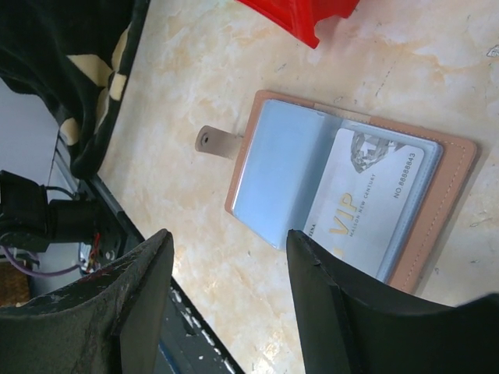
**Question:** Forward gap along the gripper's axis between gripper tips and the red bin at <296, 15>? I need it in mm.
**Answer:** That'd be 122 millimetres.

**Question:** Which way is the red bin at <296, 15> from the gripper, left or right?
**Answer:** Right, as far as I can tell.

